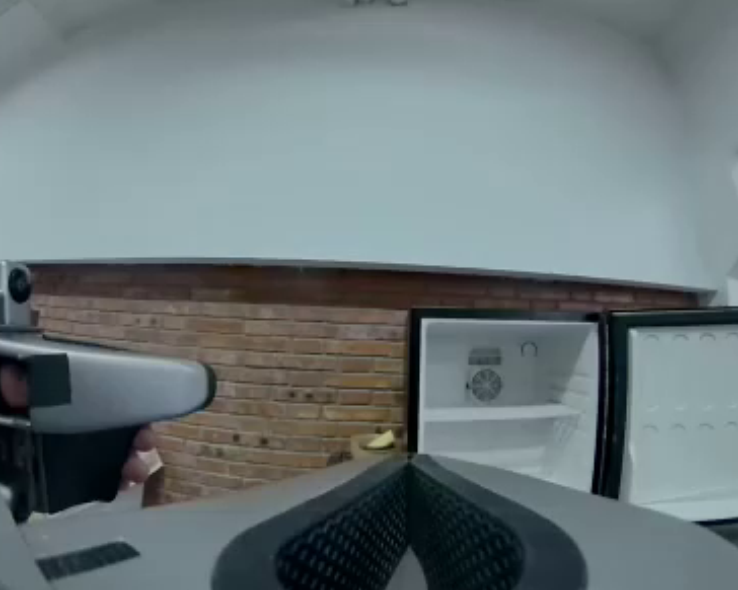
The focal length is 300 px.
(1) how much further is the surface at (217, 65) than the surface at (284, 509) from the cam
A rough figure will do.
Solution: 1113 mm
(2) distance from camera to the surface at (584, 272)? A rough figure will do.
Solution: 971 mm
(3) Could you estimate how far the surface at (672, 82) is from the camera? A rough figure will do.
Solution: 1104 mm
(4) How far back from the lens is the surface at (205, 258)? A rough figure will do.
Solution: 1057 mm
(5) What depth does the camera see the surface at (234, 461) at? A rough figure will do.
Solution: 1041 mm
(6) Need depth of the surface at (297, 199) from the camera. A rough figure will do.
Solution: 1057 mm
